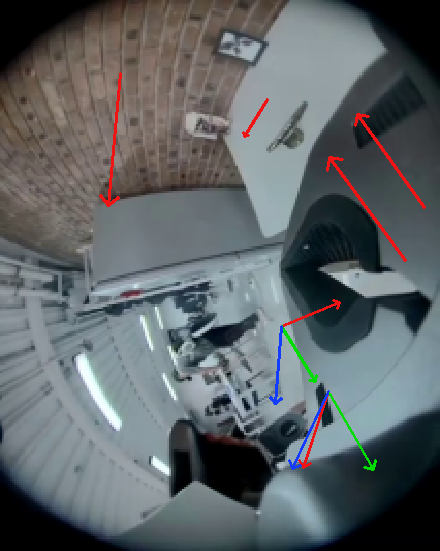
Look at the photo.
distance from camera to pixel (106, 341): 191.6cm.
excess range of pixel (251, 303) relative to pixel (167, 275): 146.1cm.
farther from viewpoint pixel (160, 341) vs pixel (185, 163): Pixel (160, 341).
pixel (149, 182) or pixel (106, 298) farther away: Pixel (106, 298).
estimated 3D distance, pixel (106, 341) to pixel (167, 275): 276.3cm.
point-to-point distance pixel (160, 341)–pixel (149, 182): 494.9cm.
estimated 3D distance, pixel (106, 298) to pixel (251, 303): 195.0cm.
